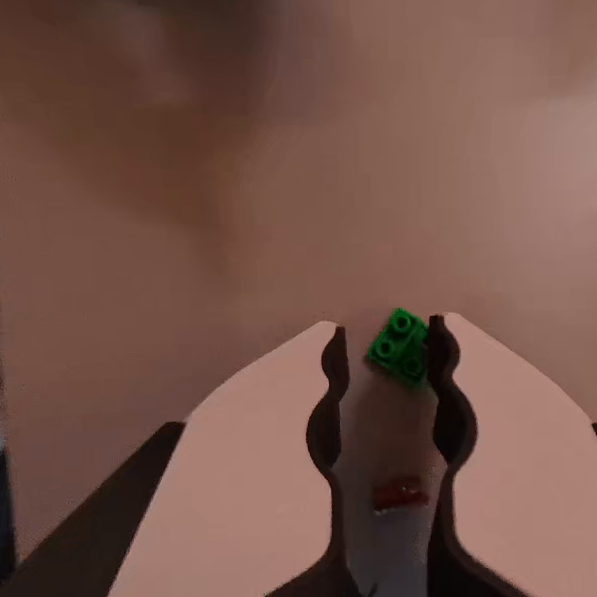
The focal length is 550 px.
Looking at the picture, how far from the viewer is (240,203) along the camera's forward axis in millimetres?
162

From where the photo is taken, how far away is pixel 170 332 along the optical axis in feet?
0.51

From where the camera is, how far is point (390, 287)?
152 mm

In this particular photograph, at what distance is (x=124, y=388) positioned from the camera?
6.07 inches

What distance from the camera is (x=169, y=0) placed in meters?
0.18

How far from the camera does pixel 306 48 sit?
0.558 ft

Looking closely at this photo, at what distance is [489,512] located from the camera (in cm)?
7.0
